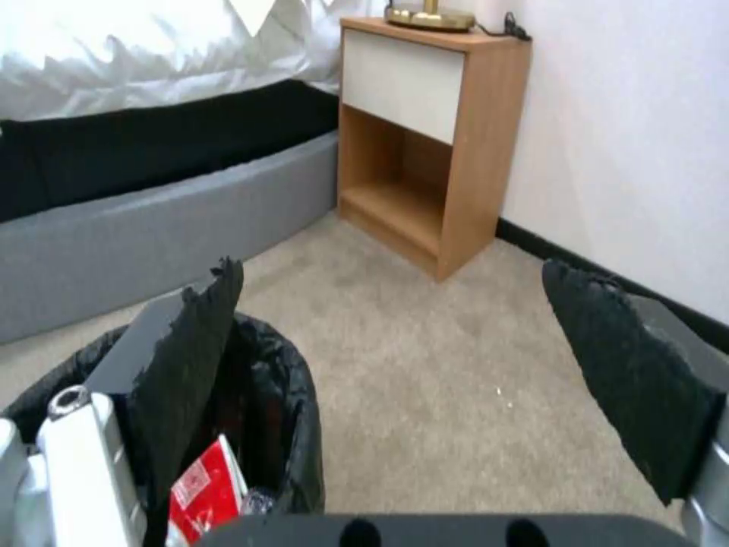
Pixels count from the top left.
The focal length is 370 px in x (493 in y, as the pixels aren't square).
- Can you see whether point (x=470, y=501) or point (x=205, y=234) is farther from the camera?
[a] point (x=470, y=501) [b] point (x=205, y=234)
- b
- Taking depth into account, what's the distance between point (x=217, y=286) and point (x=353, y=483)?
[a] 70.5in [b] 20.4in [c] 38.0in [d] 11.0in
- b
- Ranking point (x=648, y=445) and point (x=332, y=29) by distance from the camera, which comes out farther?
[a] point (x=332, y=29) [b] point (x=648, y=445)
- a
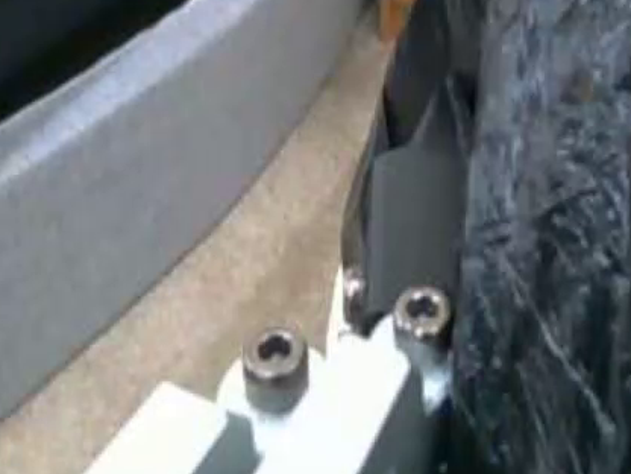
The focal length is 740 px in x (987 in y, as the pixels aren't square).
- Taking depth into account, what's the distance between point (x=166, y=105) and point (x=0, y=450)?
[a] 3.3in [b] 5.7in [c] 9.8in [d] 16.9in
- c
